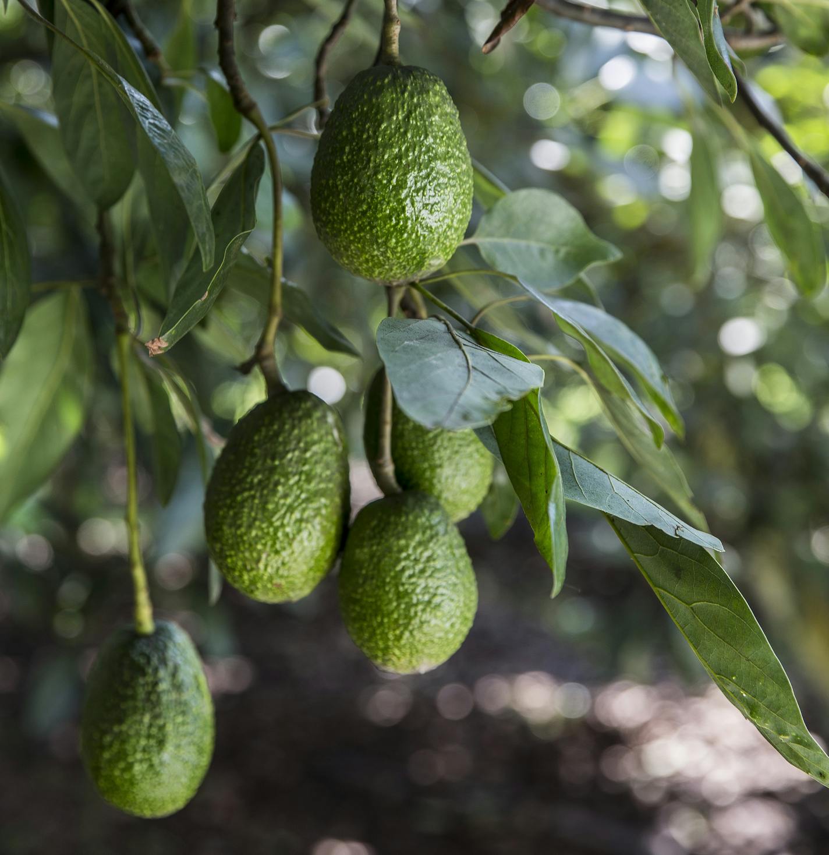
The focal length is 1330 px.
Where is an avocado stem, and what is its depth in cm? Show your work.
Pixel: (386, 414)
Edges: (385, 495), (393, 285)
Size in the image = √((393 - 385)² + (495 - 285)²) = 210 px
Physical size ≈ 10.5 cm
Depth = focal length · physical size / size in the image = 1330 · 10.5 / 210 = 66.5 cm
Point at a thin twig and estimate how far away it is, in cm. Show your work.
Pixel: (128, 427)
Edges: (104, 211), (145, 632)
Size in the image = √((145 - 104)² + (632 - 211)²) = 423 px
Physical size ≈ 23.6 cm
Depth = focal length · physical size / size in the image = 1330 · 23.6 / 423 = 74.2 cm
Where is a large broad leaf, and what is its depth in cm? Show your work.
Pixel: (531, 466)
Edges: (498, 338), (560, 589)
Size in the image = √((560 - 498)² + (589 - 338)²) = 259 px
Physical size ≈ 10.3 cm
Depth = focal length · physical size / size in the image = 1330 · 10.3 / 259 = 52.9 cm
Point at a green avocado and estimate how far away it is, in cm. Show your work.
Pixel: (392, 176)
Edges: (388, 282), (396, 67)
Size in the image = √((396 - 388)² + (282 - 67)²) = 215 px
Physical size ≈ 9.4 cm
Depth = focal length · physical size / size in the image = 1330 · 9.4 / 215 = 58.1 cm
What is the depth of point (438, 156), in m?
0.584
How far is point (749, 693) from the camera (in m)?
0.553
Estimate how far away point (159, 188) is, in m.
0.654
